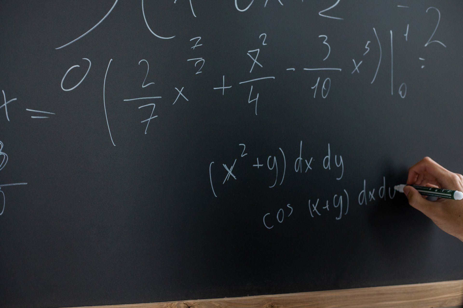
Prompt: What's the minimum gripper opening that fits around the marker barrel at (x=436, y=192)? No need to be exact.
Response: 15 millimeters

